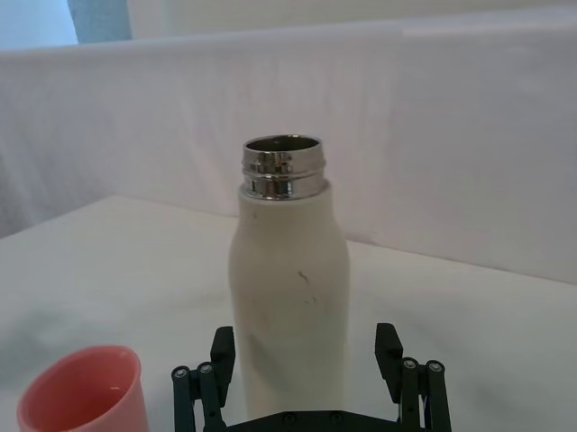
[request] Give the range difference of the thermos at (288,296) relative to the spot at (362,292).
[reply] -24.7cm
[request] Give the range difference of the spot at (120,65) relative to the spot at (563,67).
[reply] 27.4cm
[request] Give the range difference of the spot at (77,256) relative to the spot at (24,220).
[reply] -48.8cm
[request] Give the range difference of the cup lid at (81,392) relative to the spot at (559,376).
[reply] -6.1cm
